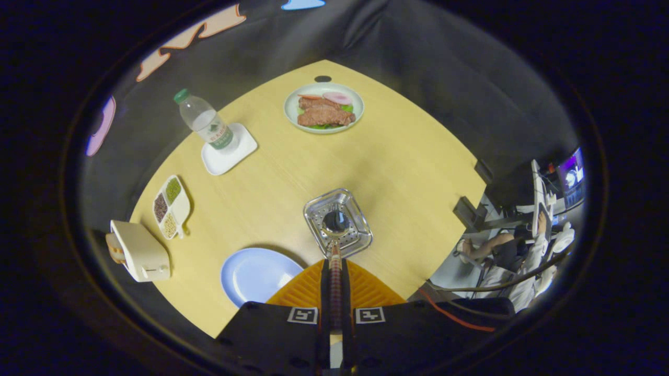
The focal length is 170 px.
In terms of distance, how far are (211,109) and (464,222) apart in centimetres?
62.0

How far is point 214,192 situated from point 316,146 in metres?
0.271

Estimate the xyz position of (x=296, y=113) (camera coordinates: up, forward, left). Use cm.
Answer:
(24.2, 38.5, 10.8)

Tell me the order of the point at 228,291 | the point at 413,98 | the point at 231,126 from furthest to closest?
the point at 413,98, the point at 231,126, the point at 228,291

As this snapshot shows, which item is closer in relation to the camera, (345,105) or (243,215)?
(243,215)

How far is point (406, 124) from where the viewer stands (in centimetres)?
41.5

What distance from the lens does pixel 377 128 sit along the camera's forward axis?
0.404 m

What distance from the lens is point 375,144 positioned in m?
0.389

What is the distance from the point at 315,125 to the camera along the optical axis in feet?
1.200

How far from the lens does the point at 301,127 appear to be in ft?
1.165

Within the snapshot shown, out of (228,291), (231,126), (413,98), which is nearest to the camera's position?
(228,291)

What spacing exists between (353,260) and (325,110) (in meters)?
0.384

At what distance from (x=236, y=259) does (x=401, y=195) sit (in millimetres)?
378

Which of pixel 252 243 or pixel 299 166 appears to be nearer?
pixel 252 243

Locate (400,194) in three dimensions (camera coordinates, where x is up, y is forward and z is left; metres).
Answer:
(0.003, 0.357, -0.135)

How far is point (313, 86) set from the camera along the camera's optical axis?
397 millimetres

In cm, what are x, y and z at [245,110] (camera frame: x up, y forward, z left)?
(28.1, 38.3, 26.6)

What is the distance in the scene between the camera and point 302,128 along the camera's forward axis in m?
0.355

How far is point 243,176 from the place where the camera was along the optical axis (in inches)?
13.27

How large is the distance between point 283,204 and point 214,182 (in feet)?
0.620

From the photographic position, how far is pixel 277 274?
0.944 feet

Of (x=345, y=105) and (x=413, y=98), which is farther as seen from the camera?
(x=413, y=98)

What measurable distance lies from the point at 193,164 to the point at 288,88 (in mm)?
381
